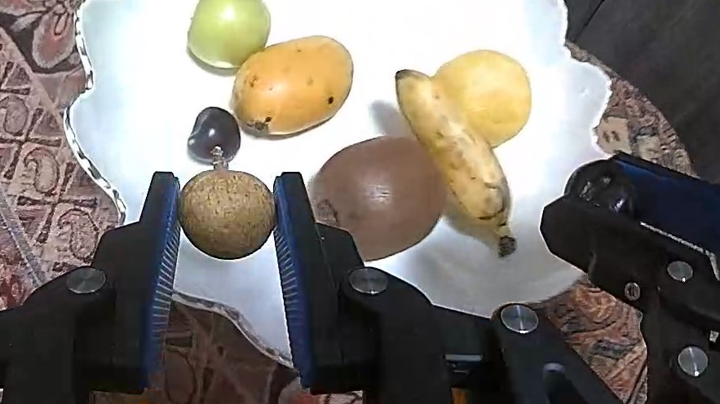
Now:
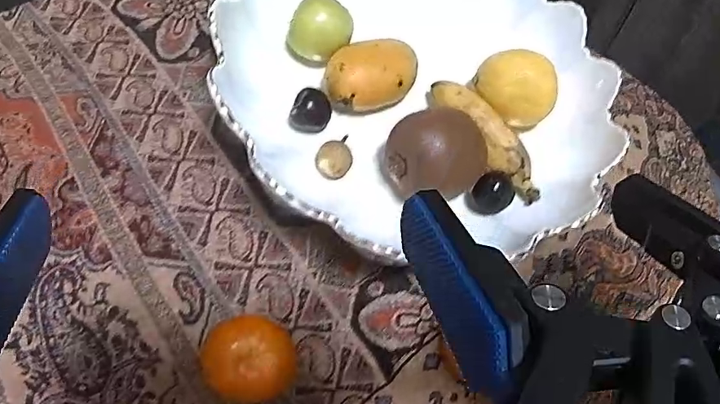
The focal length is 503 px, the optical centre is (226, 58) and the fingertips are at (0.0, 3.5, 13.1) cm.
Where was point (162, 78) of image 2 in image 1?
[37, 93]
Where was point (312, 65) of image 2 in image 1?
[220, 73]
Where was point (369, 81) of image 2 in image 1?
[290, 98]
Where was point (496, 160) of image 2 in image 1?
[471, 199]
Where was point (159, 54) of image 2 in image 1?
[35, 62]
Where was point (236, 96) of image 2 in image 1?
[107, 128]
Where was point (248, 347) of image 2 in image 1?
out of view
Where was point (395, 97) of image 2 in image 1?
[323, 116]
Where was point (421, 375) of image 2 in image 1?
out of view
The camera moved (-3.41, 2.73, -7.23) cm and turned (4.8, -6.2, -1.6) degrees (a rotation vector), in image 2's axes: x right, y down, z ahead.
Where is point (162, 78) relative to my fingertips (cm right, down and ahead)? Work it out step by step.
In image 1: (37, 93)
Lens distortion: too large to triangulate
Estimated depth ≈ 35.7 cm
Right of the camera = (x − centre x) × depth ÷ focal length = (162 − 226) × 35.7 ÷ 503 = -4.5 cm
Down from the camera = (y − centre y) × depth ÷ focal length = (78 − 58) × 35.7 ÷ 503 = 1.4 cm
From the fingertips = (right, down, depth) − fingertips = (-4.5, 1.4, 35.7) − (0.0, 3.5, 13.1) = (-4.5, -2.1, 22.6) cm
Between the fingers? no
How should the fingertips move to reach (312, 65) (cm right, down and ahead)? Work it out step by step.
In image 1: (220, 73)
Lens distortion: small
Without the rotation = (220, 73) rotated by (-4.8, 6.2, 1.6) degrees = (274, 116)
Shift in y = 116 − 65 = 51 px
Pixels from centre = 116 − 58 = 58 px
Depth = (focal length × move down − pixels from centre × move ahead) ÷ shift = (503 × 2.73 − 58 × (-7.23)) ÷ 51 = (1373.19 − (-419.34)) ÷ 51 = 1792.53 ÷ 51 = 35.1 cm
Right of the camera = (x − centre x) × depth ÷ focal length = (312 − 226) × 35.1 ÷ 503 = 6.0 cm
Down from the camera = (y − centre y) × depth ÷ focal length = (65 − 58) × 35.1 ÷ 503 = 0.5 cm
From the fingertips = (right, down, depth) − fingertips = (6.0, 0.5, 35.1) − (0.0, 3.5, 13.1) = (6.0, -3.0, 22.0) cm
Between the fingers? no
